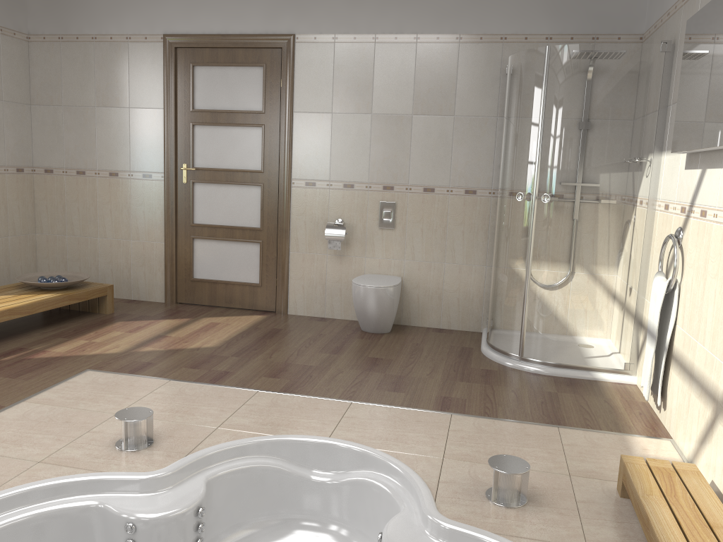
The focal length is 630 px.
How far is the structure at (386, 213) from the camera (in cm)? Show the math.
Edge pixels: (387, 201), (386, 228)
Real span ≈ 20.2 cm
Span in the image = sqrt((387 - 386)^2 + (228 - 201)^2) = 27 px
Depth = focal length * real span / span in the image = 630 * 20.2 / 27 = 471.3 cm
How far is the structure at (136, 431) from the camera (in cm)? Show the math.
Edge pixels: (133, 406), (133, 451)
Real span ≈ 18.2 cm
Span in the image = 451 - 406 = 45 px
Depth = focal length * real span / span in the image = 630 * 18.2 / 45 = 254.8 cm
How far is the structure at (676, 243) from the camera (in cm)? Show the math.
Edge pixels: (676, 229), (668, 291)
Real span ≈ 30.4 cm
Span in the image = sqrt((676 - 668)^2 + (291 - 229)^2) = 63 px
Depth = focal length * real span / span in the image = 630 * 30.4 / 63 = 304.0 cm
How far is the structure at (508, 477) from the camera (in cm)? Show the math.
Edge pixels: (508, 454), (508, 507)
Real span ≈ 19.1 cm
Span in the image = 507 - 454 = 53 px
Depth = focal length * real span / span in the image = 630 * 19.1 / 53 = 227.0 cm
